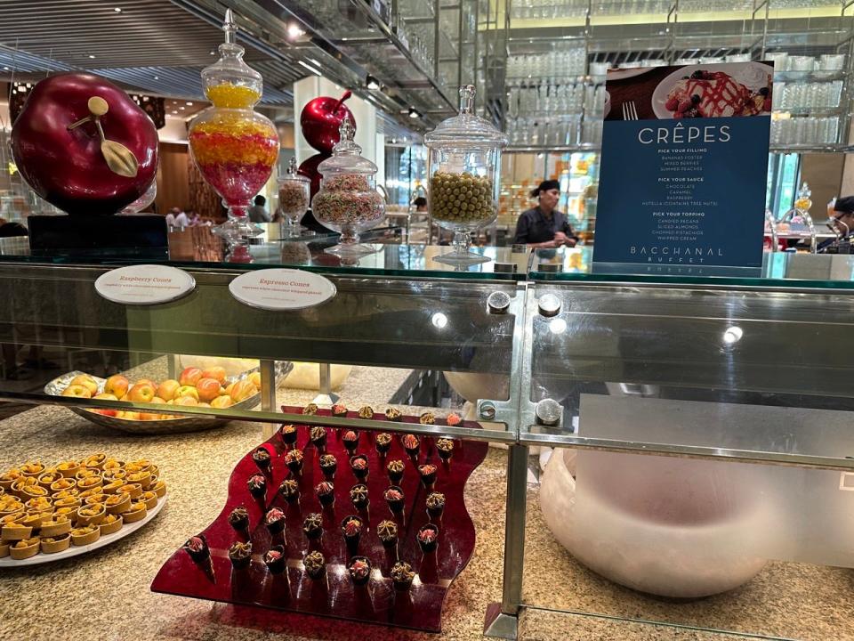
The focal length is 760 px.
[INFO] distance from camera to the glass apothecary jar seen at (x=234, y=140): 150 centimetres
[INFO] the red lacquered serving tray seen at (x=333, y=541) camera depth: 143 centimetres
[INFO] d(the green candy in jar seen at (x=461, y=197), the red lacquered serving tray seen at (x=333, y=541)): 69 centimetres
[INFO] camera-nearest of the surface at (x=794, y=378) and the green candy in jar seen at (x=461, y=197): the surface at (x=794, y=378)
